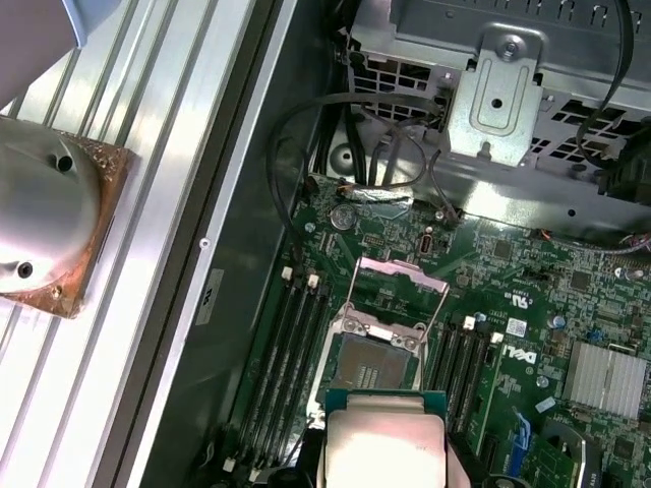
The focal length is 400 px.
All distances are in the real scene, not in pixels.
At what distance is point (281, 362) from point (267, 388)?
0.02m

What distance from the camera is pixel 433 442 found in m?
0.14

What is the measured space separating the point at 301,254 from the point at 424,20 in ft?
0.57

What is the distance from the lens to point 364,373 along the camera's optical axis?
298mm

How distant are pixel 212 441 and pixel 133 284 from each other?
13.3 cm

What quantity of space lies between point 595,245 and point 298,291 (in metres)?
0.23

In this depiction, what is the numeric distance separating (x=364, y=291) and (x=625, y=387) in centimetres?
20.0

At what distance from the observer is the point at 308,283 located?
0.30m

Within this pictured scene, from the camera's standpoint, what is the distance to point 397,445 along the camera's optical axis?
0.14 m

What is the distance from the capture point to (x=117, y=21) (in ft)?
1.07

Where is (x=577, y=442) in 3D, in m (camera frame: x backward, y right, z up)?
(-0.249, 0.156, -0.121)

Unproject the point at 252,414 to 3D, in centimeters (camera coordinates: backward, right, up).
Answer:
(-30.1, -5.6, -12.3)

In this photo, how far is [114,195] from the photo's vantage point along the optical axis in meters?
0.32

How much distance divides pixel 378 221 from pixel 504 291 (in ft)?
0.36

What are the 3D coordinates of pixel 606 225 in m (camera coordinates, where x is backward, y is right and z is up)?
(-0.306, 0.215, 0.019)

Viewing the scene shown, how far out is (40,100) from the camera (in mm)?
321

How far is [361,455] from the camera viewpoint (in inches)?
5.60

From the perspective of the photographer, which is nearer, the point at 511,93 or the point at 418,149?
the point at 511,93

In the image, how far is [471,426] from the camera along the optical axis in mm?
298
